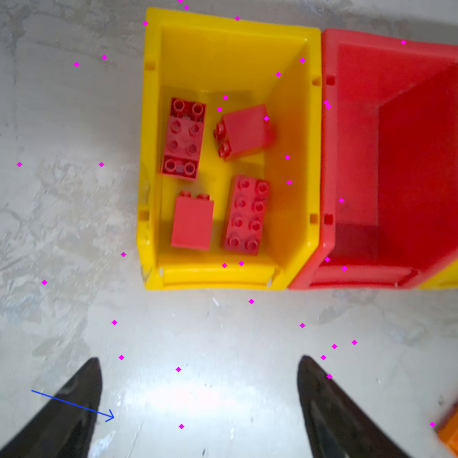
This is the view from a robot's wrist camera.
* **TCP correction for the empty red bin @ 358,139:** 15.9 cm to the right and 4.2 cm up
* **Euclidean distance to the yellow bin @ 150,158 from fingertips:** 11.3 cm
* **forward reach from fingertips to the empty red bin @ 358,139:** 20.3 cm
